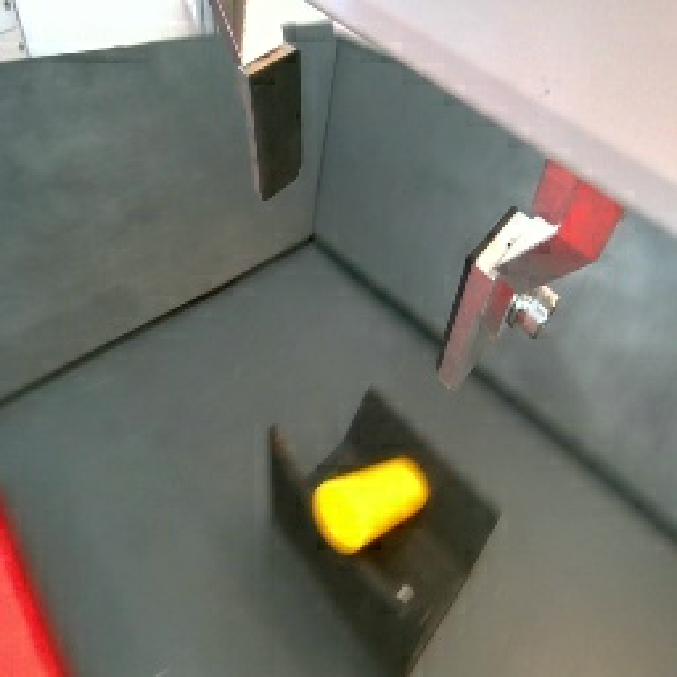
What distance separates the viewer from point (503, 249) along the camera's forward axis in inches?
4.10

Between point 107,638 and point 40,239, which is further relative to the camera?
point 40,239

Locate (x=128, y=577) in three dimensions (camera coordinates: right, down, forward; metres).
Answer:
(-0.134, 0.117, 0.271)

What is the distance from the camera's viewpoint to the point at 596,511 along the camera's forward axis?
327mm

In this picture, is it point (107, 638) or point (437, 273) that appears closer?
point (107, 638)

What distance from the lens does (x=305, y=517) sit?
25.9 cm

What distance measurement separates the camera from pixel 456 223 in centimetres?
44.3

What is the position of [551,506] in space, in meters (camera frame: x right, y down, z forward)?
(0.176, 0.099, 0.327)

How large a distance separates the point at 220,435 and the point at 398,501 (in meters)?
0.160

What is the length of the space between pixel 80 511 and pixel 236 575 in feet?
0.398

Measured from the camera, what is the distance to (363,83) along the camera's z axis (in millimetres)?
537

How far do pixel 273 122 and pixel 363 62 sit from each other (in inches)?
18.75

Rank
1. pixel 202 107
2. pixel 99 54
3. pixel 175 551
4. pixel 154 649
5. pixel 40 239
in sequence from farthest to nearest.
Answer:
1. pixel 202 107
2. pixel 99 54
3. pixel 40 239
4. pixel 175 551
5. pixel 154 649

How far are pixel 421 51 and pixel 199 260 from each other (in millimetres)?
401

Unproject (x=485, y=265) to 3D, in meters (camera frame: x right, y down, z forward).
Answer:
(0.038, -0.014, 0.103)

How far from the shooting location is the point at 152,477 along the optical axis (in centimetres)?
31.7

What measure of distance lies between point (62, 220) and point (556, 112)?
1.389ft

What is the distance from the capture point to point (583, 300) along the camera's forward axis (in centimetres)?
37.4

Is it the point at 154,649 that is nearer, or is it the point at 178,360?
the point at 154,649

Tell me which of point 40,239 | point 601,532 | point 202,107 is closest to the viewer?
point 601,532

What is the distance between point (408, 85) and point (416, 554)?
409mm

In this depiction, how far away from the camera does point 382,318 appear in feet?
1.492

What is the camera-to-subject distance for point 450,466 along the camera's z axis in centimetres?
29.9
